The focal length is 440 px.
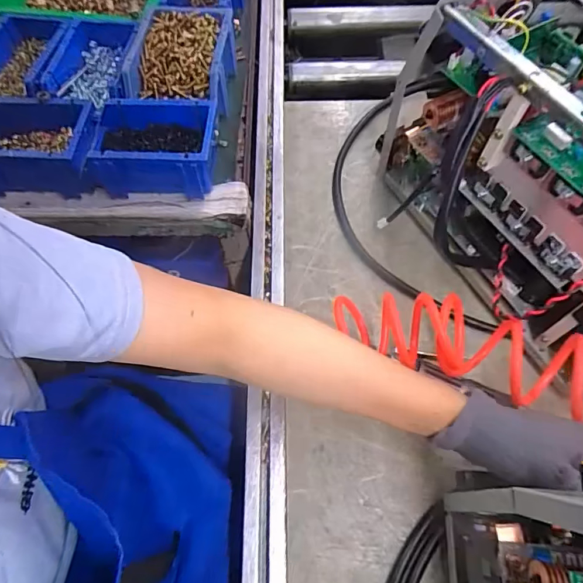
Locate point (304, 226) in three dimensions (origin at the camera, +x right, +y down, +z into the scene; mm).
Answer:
(16, -84, 562)

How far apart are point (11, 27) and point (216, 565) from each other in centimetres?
76.7

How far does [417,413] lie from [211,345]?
0.17 m

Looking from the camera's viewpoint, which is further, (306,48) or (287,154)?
(306,48)

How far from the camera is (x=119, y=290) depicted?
0.902 ft

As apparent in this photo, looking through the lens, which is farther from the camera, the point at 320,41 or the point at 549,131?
the point at 320,41

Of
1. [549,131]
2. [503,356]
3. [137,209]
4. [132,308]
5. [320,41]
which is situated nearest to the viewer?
[132,308]

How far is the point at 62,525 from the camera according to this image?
300mm

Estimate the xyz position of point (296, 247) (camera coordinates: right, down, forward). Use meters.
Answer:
(0.006, -0.055, 0.548)

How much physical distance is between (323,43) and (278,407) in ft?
2.30

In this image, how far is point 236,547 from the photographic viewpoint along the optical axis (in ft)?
1.56

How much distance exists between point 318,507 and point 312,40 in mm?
791

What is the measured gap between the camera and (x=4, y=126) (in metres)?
0.56

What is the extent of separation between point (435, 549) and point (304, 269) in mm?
315

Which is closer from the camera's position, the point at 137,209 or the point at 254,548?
the point at 254,548

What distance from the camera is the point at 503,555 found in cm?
31.5

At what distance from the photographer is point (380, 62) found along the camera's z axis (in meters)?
0.72

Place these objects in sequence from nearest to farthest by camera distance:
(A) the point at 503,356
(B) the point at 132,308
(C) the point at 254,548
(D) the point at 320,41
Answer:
1. (B) the point at 132,308
2. (C) the point at 254,548
3. (A) the point at 503,356
4. (D) the point at 320,41

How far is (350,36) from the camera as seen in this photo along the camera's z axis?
0.82 m

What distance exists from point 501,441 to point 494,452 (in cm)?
1.2

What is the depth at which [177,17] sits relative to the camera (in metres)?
0.61

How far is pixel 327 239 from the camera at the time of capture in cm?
55.6

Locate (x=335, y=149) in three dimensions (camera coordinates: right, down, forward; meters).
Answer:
(0.063, -0.201, 0.622)
